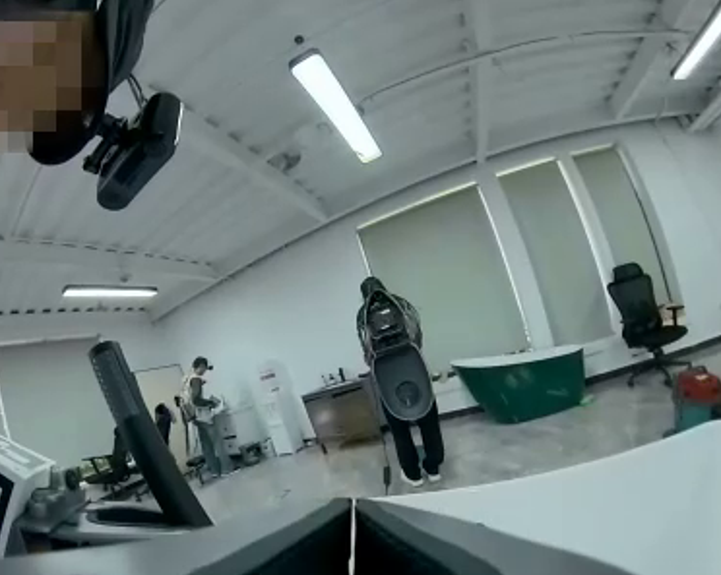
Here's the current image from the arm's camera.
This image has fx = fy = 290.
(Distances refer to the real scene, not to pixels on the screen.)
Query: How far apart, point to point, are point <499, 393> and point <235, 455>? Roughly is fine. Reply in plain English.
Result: Somewhere around 343 cm.
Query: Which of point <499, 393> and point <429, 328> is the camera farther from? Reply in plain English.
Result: Looks like point <429, 328>.
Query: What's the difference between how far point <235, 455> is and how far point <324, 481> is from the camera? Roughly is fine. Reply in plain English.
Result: It's 109 cm deeper.
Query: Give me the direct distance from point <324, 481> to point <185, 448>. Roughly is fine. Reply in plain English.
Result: Roughly 265 cm.
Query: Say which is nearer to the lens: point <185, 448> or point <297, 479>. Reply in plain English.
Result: Point <297, 479> is nearer.
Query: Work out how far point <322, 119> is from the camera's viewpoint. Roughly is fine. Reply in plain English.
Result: Point <322, 119> sits about 236 cm away.
